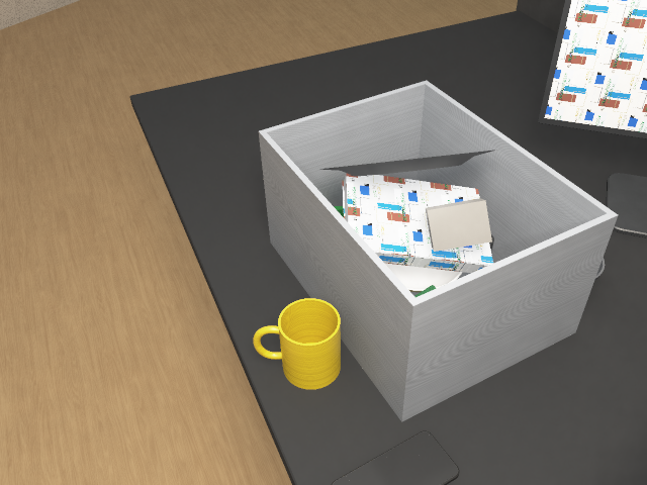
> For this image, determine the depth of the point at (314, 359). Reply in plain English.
The depth of the point at (314, 359) is 82.6 centimeters.
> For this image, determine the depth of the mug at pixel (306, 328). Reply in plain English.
The depth of the mug at pixel (306, 328) is 90.4 centimeters.
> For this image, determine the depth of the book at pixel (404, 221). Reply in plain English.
The depth of the book at pixel (404, 221) is 91.2 centimeters.
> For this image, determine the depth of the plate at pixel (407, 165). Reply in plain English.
The depth of the plate at pixel (407, 165) is 80.9 centimeters.
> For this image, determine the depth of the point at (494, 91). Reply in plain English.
The depth of the point at (494, 91) is 145.6 centimeters.
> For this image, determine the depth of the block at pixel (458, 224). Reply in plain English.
The depth of the block at pixel (458, 224) is 83.5 centimeters.
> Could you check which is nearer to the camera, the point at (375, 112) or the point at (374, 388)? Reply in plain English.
Between the point at (375, 112) and the point at (374, 388), the one that comes first in depth is the point at (374, 388).
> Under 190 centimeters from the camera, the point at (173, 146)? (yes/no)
Yes.
